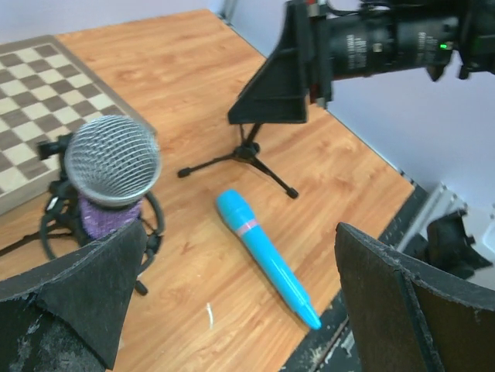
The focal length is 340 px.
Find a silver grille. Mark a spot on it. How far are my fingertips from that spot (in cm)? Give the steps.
Where the fingertips would meet: pixel (237, 228), depth ≈ 14.9 cm
Silver grille: pixel (113, 151), depth ≈ 18.4 cm
Ahead = object depth − fingertip depth = 18.4 − 14.9 = 3.5 cm
Right of the fingertips ≈ -6.9 cm
Down from the fingertips ≈ -3.8 cm
Distance = √(ahead² + right² + down²) = √(3.5² + (-6.9)² + (-3.8)²) = 8.6 cm
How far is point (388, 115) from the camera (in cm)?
80.2
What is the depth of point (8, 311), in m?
0.06
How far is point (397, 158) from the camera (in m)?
0.84
